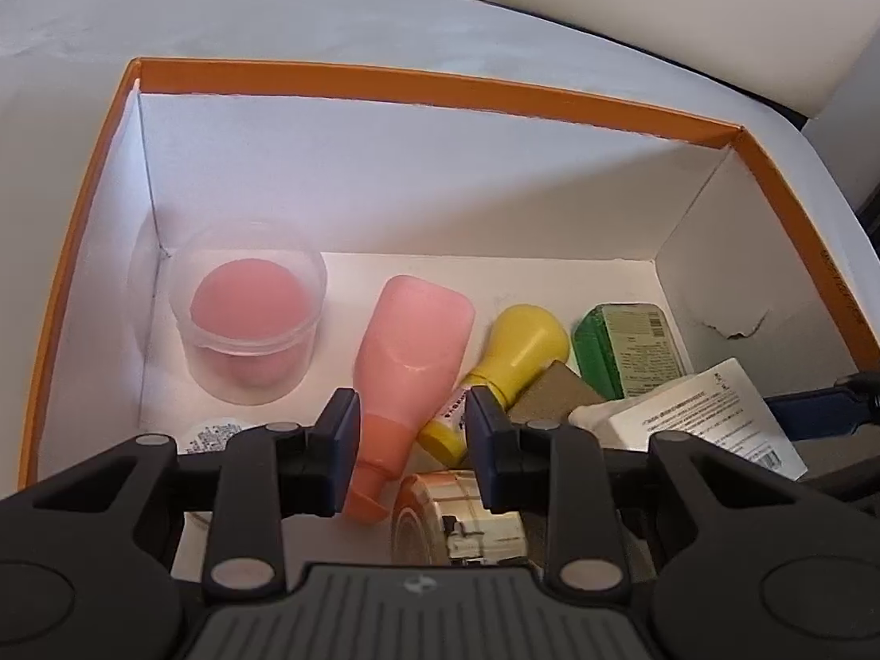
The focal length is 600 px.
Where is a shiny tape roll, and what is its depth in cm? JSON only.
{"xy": [440, 524], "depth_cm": 15.6}
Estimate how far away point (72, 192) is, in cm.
28.9
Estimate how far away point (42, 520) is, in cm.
6.2
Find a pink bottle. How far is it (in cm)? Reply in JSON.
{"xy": [414, 344], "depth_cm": 22.7}
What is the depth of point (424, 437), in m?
0.22
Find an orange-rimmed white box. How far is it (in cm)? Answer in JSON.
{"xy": [502, 193], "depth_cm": 28.4}
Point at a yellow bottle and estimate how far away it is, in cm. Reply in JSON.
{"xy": [525, 340], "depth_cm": 24.4}
